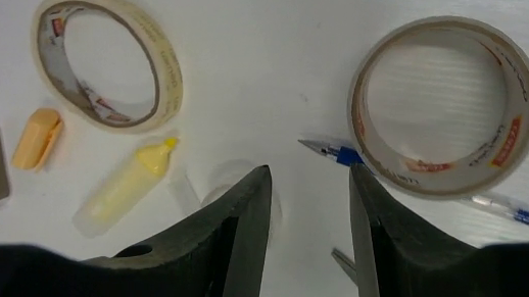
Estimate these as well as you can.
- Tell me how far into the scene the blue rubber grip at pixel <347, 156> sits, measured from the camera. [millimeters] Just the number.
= 241
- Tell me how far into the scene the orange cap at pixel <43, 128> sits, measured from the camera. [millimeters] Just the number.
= 267
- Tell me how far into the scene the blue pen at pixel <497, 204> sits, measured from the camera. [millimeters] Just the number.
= 235
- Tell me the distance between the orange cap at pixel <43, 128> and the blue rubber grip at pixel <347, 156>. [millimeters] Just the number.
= 204
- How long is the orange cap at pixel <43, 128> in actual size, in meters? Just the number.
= 0.045
